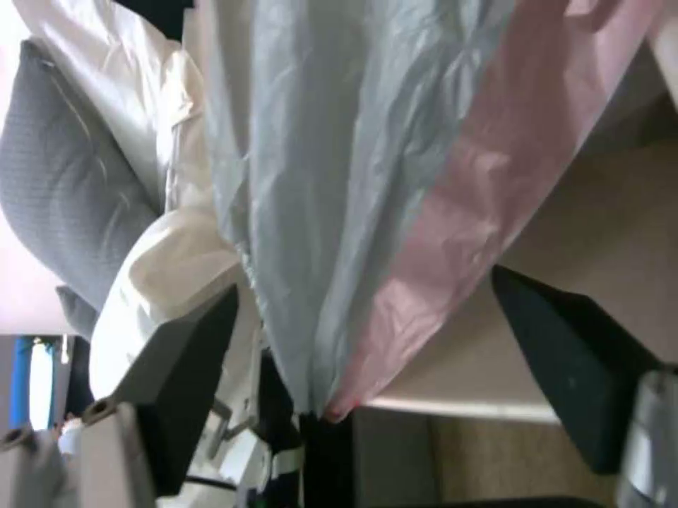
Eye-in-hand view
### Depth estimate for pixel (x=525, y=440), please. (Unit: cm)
53.7 centimeters

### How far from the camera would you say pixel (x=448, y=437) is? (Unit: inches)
26.7 inches

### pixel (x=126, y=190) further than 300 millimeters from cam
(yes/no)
yes

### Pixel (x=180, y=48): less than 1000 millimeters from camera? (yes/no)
yes

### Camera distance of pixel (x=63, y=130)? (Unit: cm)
58.7 centimeters

